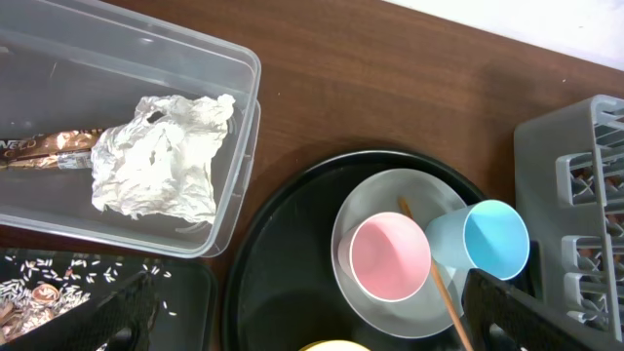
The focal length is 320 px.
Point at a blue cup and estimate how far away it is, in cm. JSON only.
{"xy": [478, 237], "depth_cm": 34.5}
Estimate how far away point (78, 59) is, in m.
0.34
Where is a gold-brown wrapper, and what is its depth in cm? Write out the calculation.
Position in the image: (59, 150)
Edges: (50, 134), (52, 168)
Size in the image = sqrt((52 - 50)^2 + (168 - 134)^2) = 34 px
Real size ≈ 3.2 cm
Depth = focal length * real size / size in the image = 320 * 3.2 / 34 = 30.1 cm
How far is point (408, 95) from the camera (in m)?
0.43
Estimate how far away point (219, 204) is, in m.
0.33
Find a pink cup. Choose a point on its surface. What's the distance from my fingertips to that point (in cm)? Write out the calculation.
Where the fingertips would meet: pixel (309, 288), depth ≈ 9.5 cm
Pink cup: pixel (384, 253), depth ≈ 29.6 cm
Forward = object depth - fingertip depth = 29.6 - 9.5 = 20.1 cm
Right of the fingertips ≈ 6.8 cm
Down from the fingertips ≈ 3.9 cm
Straight-line distance = sqrt(forward^2 + right^2 + down^2) = sqrt(20.1^2 + 6.8^2 + 3.9^2) = 21.6 cm
